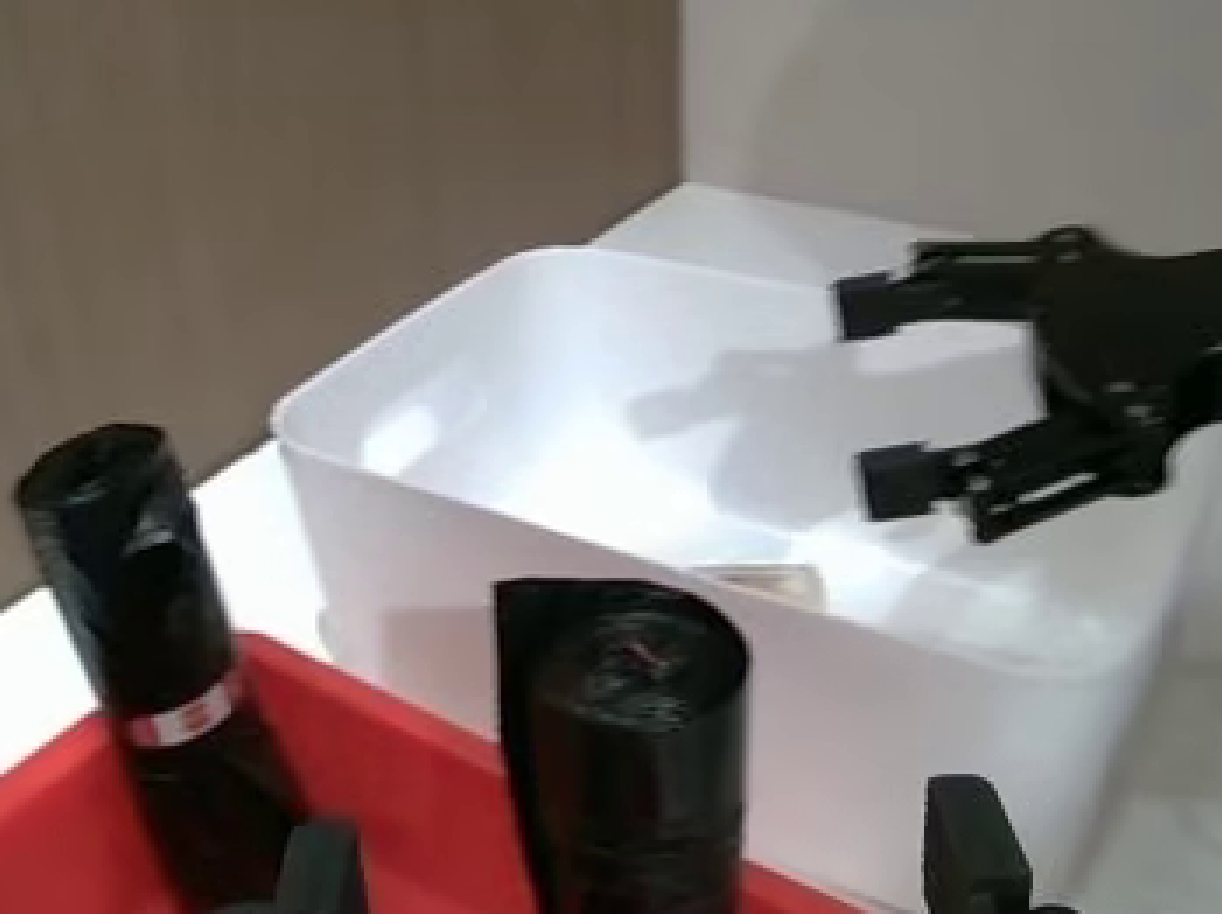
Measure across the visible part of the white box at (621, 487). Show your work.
Actual size ~ 29.6 cm
Opposite edges: (328, 370), (1138, 694)
Size in pixels = sqrt((1138 - 328)**2 + (694 - 370)**2) = 872 px
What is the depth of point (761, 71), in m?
0.930
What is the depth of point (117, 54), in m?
0.570
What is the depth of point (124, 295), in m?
0.603
